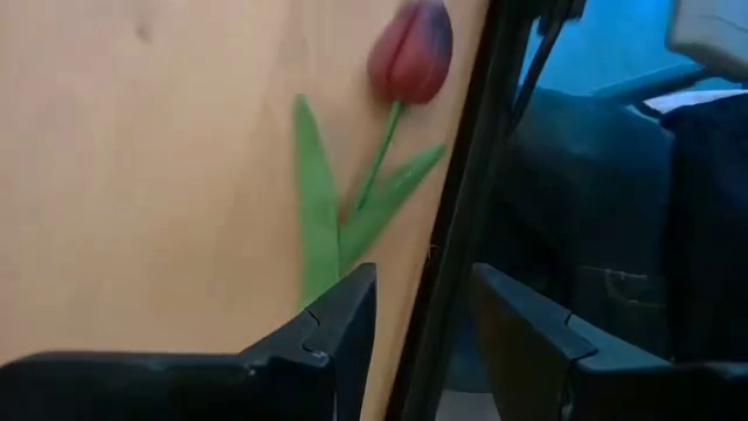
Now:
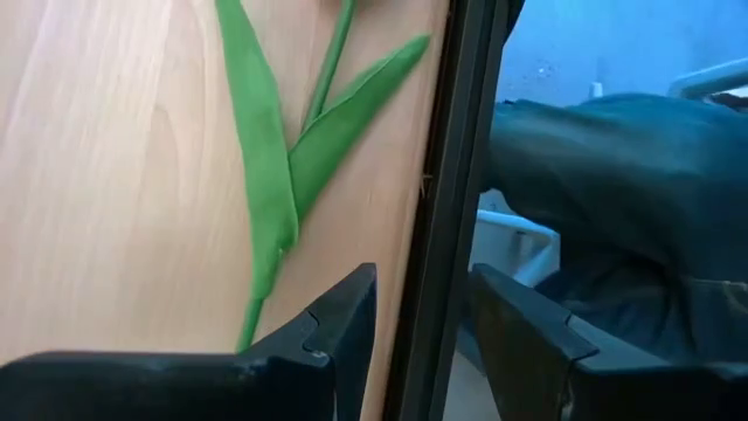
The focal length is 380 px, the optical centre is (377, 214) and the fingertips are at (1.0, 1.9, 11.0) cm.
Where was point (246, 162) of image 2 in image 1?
[307, 240]
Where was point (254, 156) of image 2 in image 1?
[311, 232]
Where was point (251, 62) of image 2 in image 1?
[315, 165]
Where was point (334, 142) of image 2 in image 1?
[371, 223]
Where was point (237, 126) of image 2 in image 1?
[302, 214]
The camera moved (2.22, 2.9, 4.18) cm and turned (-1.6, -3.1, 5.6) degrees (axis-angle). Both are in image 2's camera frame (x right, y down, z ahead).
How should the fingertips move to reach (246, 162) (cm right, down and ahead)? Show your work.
Same point in image 1: (307, 240)
Lens distortion: small
With the camera's turn undone = (307, 240) rotated by (1.6, 3.1, -5.6) degrees = (330, 235)
Shift in x = 330 − 246 = 84 px
Pixels from centre = 330 − 377 = -47 px
Depth = (focal length × move right − pixels from centre × move ahead) / shift = (380 × 2.22 − (-47) × 4.18) / 84 = (843.6 − (-196.46)) / 84 = 1040.06 / 84 = 12.4 cm
Right of the camera = (x − centre x) × depth / focal length = (246 − 377) × 12.4 / 380 = -4.3 cm
Down from the camera = (y − centre y) × depth / focal length = (162 − 214) × 12.4 / 380 = -1.7 cm
Offset = (right, down, depth) − fingertips = (-4.3, -1.7, 12.4) − (1.0, 1.9, 11.0) = (-5.3, -3.6, 1.4) cm
Is that point where the fingertips would close? no
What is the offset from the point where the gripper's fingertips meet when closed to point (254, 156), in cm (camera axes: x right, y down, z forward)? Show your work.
Same point in image 1: (311, 232)
Lens distortion: small
With the camera's turn undone = (311, 232) rotated by (1.6, 3.1, -5.6) degrees = (334, 227)
Shift in x = 334 − 254 = 80 px
Pixels from centre = 334 − 377 = -43 px
Depth = (focal length × move right − pixels from centre × move ahead) / shift = (380 × 2.22 − (-43) × 4.18) / 80 = (843.6 − (-179.74)) / 80 = 1023.34 / 80 = 12.8 cm
Right of the camera = (x − centre x) × depth / focal length = (254 − 377) × 12.8 / 380 = -4.1 cm
Down from the camera = (y − centre y) × depth / focal length = (156 − 214) × 12.8 / 380 = -2.0 cm
Offset = (right, down, depth) − fingertips = (-4.1, -2.0, 12.8) − (1.0, 1.9, 11.0) = (-5.1, -3.9, 1.8) cm
Is that point where the fingertips would close? no
